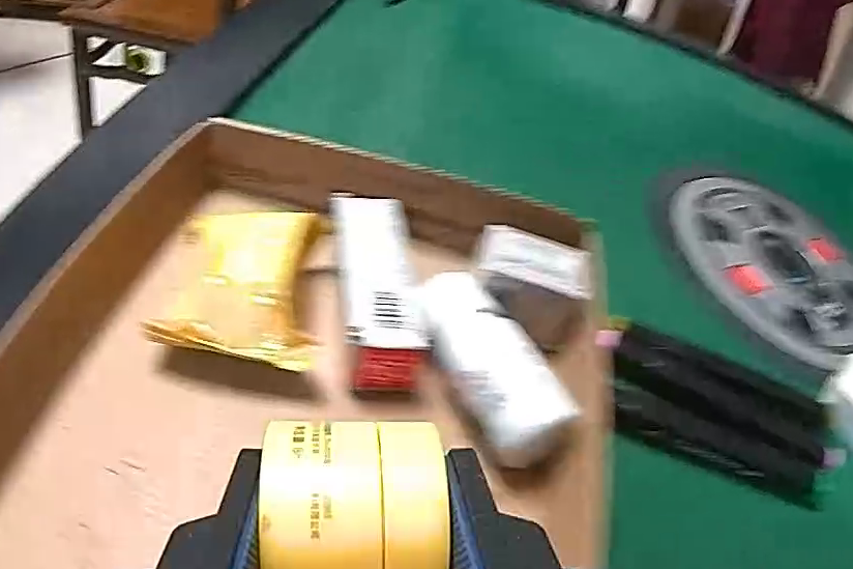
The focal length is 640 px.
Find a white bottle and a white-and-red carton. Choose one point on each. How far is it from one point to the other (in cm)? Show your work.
White bottle: at (500, 371), depth ≈ 23.1 cm
White-and-red carton: at (379, 287), depth ≈ 25.2 cm
Offset across the image ≈ 5.4 cm
Depth offset = 25.2 - 23.1 = 2.1 cm
Total distance = √(offset across the image² + depth offset²) = √(5.4² + 2.1²) = 5.8 cm
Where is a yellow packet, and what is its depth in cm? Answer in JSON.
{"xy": [247, 287], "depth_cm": 25.5}
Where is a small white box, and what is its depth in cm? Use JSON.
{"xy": [533, 262], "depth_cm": 27.0}
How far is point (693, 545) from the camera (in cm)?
22.3
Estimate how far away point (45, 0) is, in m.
2.11
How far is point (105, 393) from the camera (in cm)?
23.7
